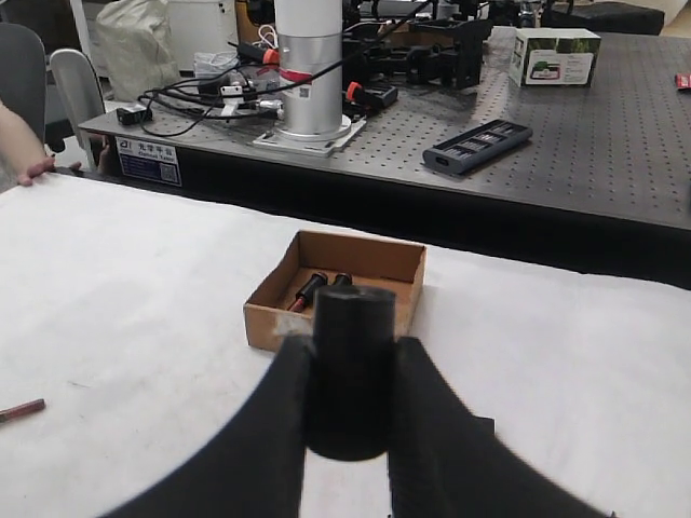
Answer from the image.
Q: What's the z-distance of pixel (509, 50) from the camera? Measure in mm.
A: About 1339 mm from the camera.
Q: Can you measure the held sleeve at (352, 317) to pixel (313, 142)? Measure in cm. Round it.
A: I get 70 cm.
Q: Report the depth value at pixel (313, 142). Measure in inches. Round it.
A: Estimated at 31 in.
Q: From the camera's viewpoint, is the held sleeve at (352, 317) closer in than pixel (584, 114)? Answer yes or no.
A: yes
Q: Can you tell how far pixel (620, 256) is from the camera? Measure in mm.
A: The depth is 637 mm.
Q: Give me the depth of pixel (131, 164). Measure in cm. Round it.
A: Roughly 88 cm from the viewpoint.
